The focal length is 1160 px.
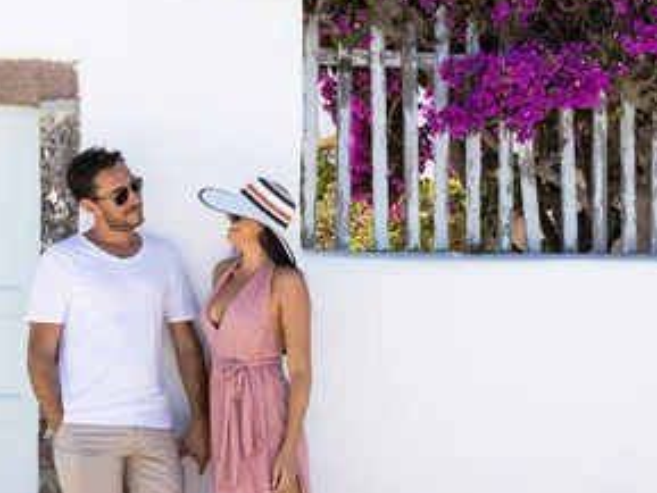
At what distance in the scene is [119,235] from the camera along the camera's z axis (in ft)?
12.8

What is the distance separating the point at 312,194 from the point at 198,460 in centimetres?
111

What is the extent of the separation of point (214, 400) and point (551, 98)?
169cm

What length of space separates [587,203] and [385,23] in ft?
3.69

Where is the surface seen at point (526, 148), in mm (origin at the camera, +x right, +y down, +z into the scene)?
(781, -384, 4632)

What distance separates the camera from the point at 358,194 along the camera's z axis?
16.5 ft

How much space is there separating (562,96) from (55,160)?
187 cm

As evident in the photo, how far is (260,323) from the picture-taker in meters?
3.77

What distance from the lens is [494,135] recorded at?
4691 millimetres

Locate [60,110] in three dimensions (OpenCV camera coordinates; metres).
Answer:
(-0.94, -0.48, 4.14)

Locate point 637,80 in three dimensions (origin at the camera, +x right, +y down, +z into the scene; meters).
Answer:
(1.22, -0.65, 4.63)

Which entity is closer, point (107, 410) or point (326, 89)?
point (107, 410)

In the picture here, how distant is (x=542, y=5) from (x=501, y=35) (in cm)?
20

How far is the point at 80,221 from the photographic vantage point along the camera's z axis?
162 inches

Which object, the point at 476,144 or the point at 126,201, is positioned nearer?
the point at 126,201

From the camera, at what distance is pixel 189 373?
157 inches

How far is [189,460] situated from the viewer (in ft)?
13.7

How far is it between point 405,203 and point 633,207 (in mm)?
919

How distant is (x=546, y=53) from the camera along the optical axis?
4440 millimetres

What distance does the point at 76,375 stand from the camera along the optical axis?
3.75 metres

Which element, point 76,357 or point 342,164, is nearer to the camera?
point 76,357
